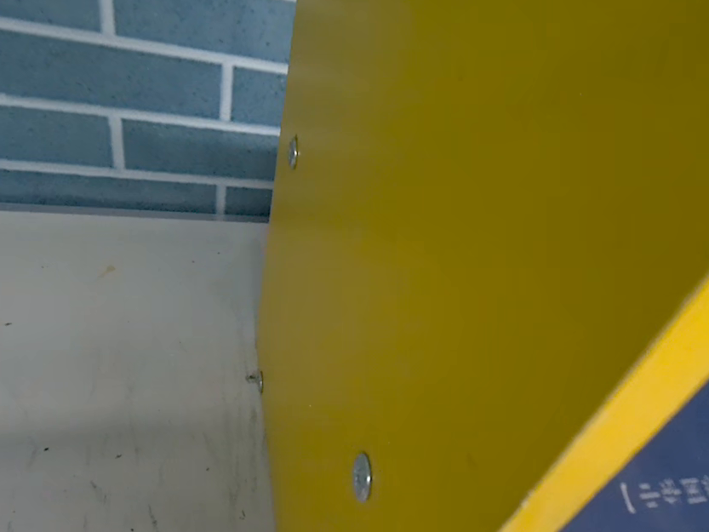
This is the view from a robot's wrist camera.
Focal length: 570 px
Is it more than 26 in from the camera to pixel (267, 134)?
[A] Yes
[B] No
[B]
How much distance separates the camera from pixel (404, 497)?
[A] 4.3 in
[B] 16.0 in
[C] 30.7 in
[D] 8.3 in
[A]
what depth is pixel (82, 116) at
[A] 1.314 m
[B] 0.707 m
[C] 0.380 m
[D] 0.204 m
[C]
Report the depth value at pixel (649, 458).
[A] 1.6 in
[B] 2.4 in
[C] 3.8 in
[C]
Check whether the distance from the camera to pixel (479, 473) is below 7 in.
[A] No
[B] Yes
[B]
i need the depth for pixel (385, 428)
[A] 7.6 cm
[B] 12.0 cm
[B]
